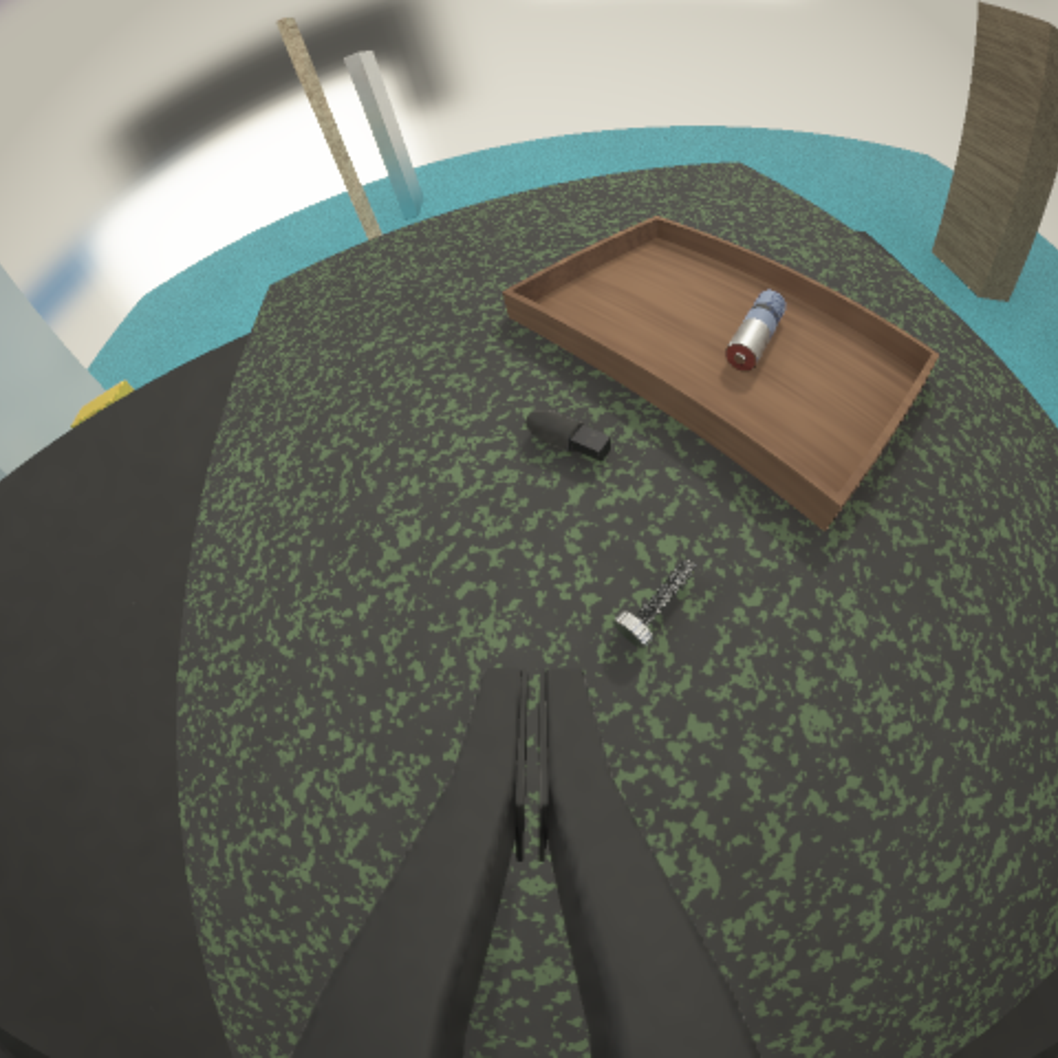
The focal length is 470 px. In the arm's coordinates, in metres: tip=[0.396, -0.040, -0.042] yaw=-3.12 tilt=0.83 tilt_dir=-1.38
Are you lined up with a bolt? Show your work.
Bolt: at (653, 607)
Spot straight below the gripper: (561, 725)
Offset right in the image ≈ 0.028 m
Offset up in the image ≈ 0.031 m
Image right, in the arm's axes = (cos(yaw), sin(yaw)) = (cos(-3.12), sin(-3.12)) = (-1.000, -0.022)
Image up, in the arm's axes = (-sin(yaw), cos(yaw)) = (0.022, -1.000)
Move = offset right * image right + offset up * image up = 0.028 * (-1.000, -0.022) + 0.031 * (0.022, -1.000) = (-0.027, -0.032) m
New position = tip + move = (0.396, -0.040) + (-0.027, -0.032) = (0.369, -0.072) m
Distance to move = sqrt((-0.027)^2 + (-0.032)^2) = 0.042 m
Lined up (within 0.02 m)? 0.042 >= 0.02, so no
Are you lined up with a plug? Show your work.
Plug: at (567, 435)
Spot straight below the gripper: (561, 725)
Offset right in the image ≈ 0.005 m
Offset up in the image ≈ 0.096 m
Image right, in the arm's axes = (cos(yaw), sin(yaw)) = (cos(-3.12), sin(-3.12)) = (-1.000, -0.022)
Image up, in the arm's axes = (-sin(yaw), cos(yaw)) = (0.022, -1.000)
Move = offset right * image right + offset up * image up = 0.005 * (-1.000, -0.022) + 0.096 * (0.022, -1.000) = (-0.003, -0.096) m
New position = tip + move = (0.396, -0.040) + (-0.003, -0.096) = (0.393, -0.136) m
Distance to move = sqrt((-0.003)^2 + (-0.096)^2) = 0.096 m
Lined up (within 0.02 m)? 0.096 >= 0.02, so no
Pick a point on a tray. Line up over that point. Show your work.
Tray: at (686, 331)
Spot straight below the gripper: (561, 725)
Offset right in the image ≈ 0.061 m
Offset up in the image ≈ 0.160 m
Image right, in the arm's axes = (cos(yaw), sin(yaw)) = (cos(-3.12), sin(-3.12)) = (-1.000, -0.022)
Image up, in the arm's axes = (-sin(yaw), cos(yaw)) = (0.022, -1.000)
Move = offset right * image right + offset up * image up = 0.061 * (-1.000, -0.022) + 0.160 * (0.022, -1.000) = (-0.057, -0.161) m
New position = tip + move = (0.396, -0.040) + (-0.057, -0.161) = (0.339, -0.201) m
Distance to move = sqrt((-0.057)^2 + (-0.161)^2) = 0.171 m
Already lined up (within 0.02 m)? 0.171 >= 0.02, so no
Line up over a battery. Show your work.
Battery: at (754, 331)
Spot straight below the gripper: (561, 725)
Offset right in the image ≈ 0.086 m
Offset up in the image ≈ 0.140 m
Image right, in the arm's axes = (cos(yaw), sin(yaw)) = (cos(-3.12), sin(-3.12)) = (-1.000, -0.022)
Image up, in the arm's axes = (-sin(yaw), cos(yaw)) = (0.022, -1.000)
Move = offset right * image right + offset up * image up = 0.086 * (-1.000, -0.022) + 0.140 * (0.022, -1.000) = (-0.083, -0.142) m
New position = tip + move = (0.396, -0.040) + (-0.083, -0.142) = (0.313, -0.182) m
Distance to move = sqrt((-0.083)^2 + (-0.142)^2) = 0.164 m
Already lined up (within 0.02 m)? 0.164 >= 0.02, so no
